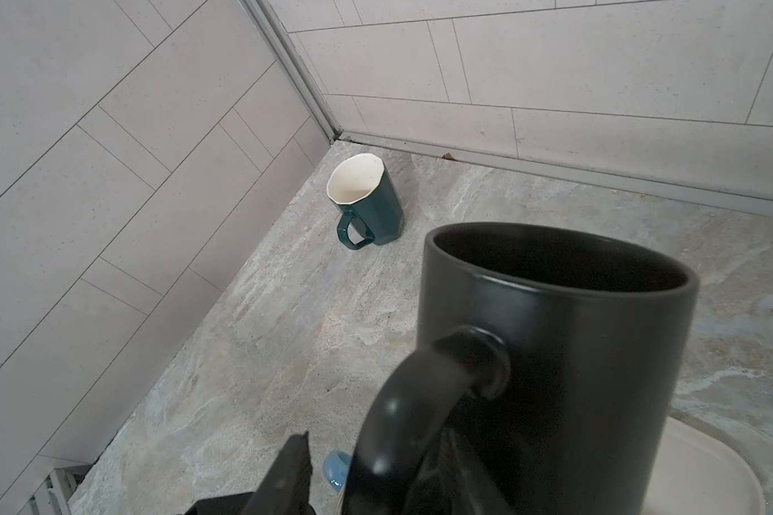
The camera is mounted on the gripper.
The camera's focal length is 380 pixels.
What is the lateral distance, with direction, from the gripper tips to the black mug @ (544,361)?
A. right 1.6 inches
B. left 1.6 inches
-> A.
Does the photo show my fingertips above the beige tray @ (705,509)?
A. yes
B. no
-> A.
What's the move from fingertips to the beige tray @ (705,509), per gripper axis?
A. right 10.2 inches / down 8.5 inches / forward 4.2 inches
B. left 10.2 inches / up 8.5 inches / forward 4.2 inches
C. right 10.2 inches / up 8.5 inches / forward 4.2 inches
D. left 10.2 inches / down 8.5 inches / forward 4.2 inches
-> A.
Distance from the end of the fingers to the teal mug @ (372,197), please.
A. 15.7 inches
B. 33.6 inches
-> A.
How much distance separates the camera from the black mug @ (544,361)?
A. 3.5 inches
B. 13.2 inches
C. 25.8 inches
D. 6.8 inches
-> A.
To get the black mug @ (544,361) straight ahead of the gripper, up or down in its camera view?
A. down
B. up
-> B.
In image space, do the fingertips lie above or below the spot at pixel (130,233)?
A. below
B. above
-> A.
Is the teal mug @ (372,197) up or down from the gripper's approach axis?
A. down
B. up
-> A.
